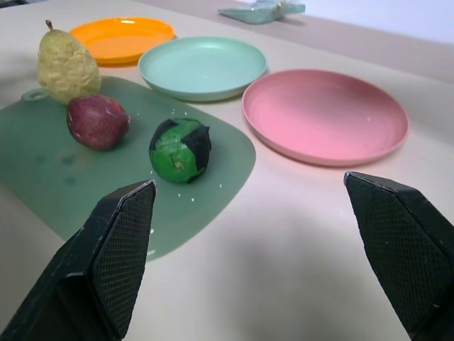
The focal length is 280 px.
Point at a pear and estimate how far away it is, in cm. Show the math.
Position in the image: (68, 71)
Endpoints: (39, 84), (83, 46)
Apparent size = sqrt((83 - 39)^2 + (84 - 46)^2) = 58 px
True size: about 6.8 cm
Depth = focal length * true size / apparent size = 280 * 6.8 / 58 = 32.8 cm
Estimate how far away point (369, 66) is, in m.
0.472
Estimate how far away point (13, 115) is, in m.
0.346
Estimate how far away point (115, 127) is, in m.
0.278
